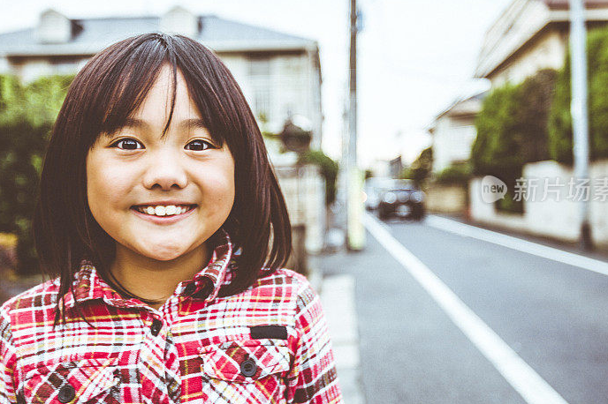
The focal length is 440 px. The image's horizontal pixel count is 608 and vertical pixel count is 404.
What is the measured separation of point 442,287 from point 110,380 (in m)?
6.32

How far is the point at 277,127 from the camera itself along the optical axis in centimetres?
1928

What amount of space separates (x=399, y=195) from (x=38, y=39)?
1648 cm

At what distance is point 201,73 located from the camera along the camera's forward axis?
0.92 meters

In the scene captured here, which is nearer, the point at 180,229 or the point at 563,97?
the point at 180,229

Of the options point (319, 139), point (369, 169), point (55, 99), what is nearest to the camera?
point (55, 99)

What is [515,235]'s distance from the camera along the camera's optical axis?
12681 millimetres

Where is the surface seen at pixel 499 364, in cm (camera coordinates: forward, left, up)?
(366, -166, -138)

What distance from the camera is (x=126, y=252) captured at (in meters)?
1.01

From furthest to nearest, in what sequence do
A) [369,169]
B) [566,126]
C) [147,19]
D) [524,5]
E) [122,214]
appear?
[369,169] > [147,19] > [566,126] > [524,5] > [122,214]

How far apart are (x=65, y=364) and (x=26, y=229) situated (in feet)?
19.3

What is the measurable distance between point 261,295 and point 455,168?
23.2 metres

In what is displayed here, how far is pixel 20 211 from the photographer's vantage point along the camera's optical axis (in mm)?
5966

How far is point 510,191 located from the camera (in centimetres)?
1575

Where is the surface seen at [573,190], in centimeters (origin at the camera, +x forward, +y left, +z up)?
(1049, -666, 27)

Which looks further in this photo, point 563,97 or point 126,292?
point 563,97

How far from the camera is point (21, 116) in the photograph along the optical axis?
582 centimetres

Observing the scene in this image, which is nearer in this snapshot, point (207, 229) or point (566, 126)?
point (207, 229)

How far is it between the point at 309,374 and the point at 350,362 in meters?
3.03

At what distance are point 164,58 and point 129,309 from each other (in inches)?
21.1

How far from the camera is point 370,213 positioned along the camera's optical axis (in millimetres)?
28801

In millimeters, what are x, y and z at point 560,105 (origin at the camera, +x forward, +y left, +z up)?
(11319, -6863, 2585)

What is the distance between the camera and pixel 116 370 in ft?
3.00
